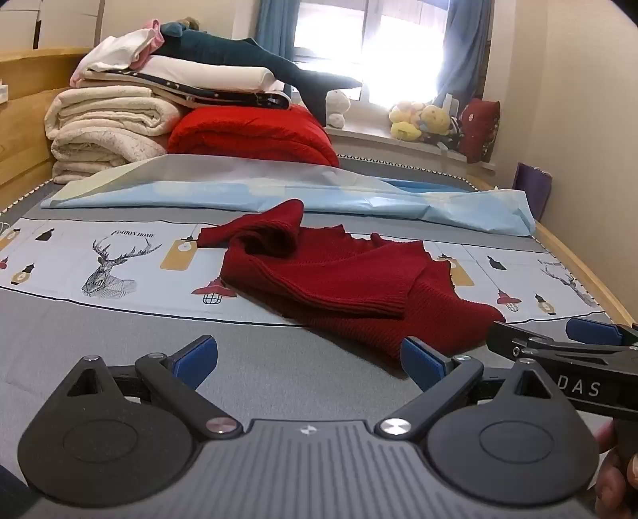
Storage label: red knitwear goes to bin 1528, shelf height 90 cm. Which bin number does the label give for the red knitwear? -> The label gives bin 1528.
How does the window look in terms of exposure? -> Very bright and overexposed.
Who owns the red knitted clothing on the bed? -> I can't tell from the photo who owns it.
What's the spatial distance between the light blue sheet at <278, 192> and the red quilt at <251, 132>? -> ~208 mm
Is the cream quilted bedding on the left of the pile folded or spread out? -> It is folded and stacked in the pile.
